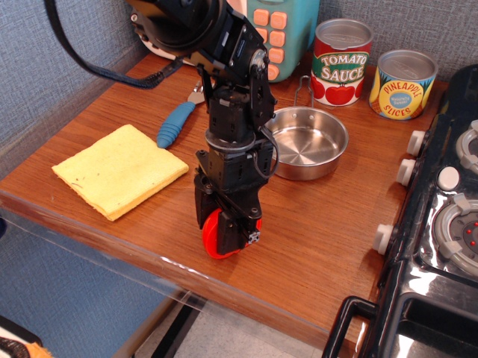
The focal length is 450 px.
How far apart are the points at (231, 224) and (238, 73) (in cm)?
12.8
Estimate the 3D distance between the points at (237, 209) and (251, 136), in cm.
6.1
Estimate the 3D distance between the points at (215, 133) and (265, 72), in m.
0.062
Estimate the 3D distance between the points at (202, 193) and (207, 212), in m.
0.025
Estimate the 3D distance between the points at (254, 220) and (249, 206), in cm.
1.2
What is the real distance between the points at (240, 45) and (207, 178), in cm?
15.3
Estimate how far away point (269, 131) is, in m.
0.368
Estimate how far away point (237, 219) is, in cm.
36.6
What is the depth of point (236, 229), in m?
0.372
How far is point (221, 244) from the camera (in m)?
0.390
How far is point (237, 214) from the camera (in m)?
0.367
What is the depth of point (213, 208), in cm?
42.0
